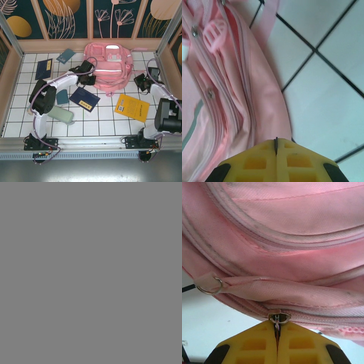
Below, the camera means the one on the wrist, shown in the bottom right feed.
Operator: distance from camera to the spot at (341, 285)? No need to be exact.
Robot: About 12 centimeters.
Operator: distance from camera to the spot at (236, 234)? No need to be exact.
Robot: About 11 centimeters.
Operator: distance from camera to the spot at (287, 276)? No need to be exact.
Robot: About 12 centimeters.
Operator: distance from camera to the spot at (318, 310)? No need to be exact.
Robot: About 9 centimeters.
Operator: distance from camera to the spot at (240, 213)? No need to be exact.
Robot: About 11 centimeters.
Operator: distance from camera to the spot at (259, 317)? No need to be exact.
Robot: About 10 centimeters.
